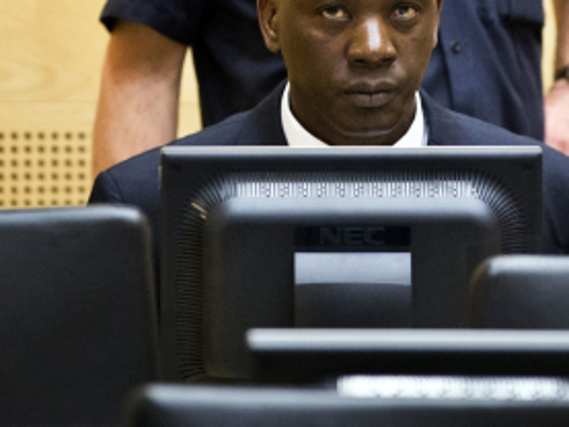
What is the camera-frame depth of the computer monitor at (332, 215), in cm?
467.4
